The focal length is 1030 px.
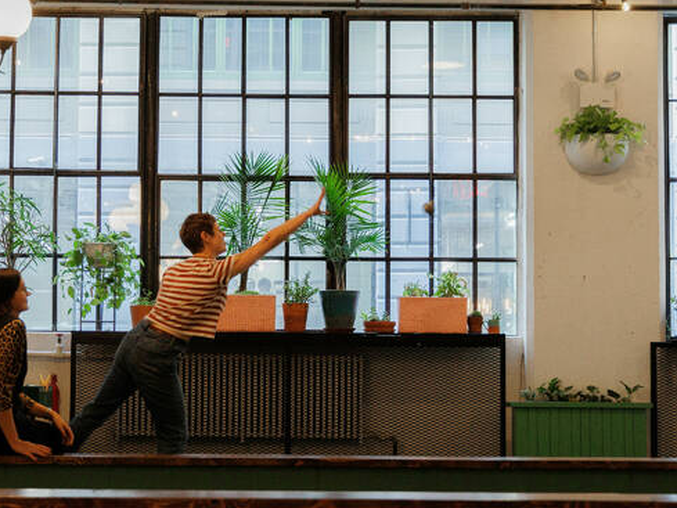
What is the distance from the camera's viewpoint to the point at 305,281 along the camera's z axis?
7529 mm

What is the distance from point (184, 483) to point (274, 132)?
15.4 feet

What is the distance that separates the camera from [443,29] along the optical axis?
795 cm

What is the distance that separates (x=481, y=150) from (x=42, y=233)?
3.39 m

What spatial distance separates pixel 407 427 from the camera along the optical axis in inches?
294

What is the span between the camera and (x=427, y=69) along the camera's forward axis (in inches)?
312

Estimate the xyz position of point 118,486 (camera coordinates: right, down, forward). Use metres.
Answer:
(-0.74, 0.79, 3.43)

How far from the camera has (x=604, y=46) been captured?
25.1 ft

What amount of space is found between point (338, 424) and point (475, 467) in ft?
12.4

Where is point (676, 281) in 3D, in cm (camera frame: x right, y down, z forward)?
(257, 21, 796)

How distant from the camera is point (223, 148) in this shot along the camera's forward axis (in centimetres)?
781

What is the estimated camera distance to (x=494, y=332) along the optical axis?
285 inches

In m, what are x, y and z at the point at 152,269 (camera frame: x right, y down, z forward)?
(-1.39, 0.11, 7.64)

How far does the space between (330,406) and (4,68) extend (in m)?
3.55

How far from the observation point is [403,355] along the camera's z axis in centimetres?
754

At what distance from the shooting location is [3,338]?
378 centimetres

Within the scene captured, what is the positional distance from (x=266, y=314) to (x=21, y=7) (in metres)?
2.95

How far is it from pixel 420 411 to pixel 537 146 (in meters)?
2.12
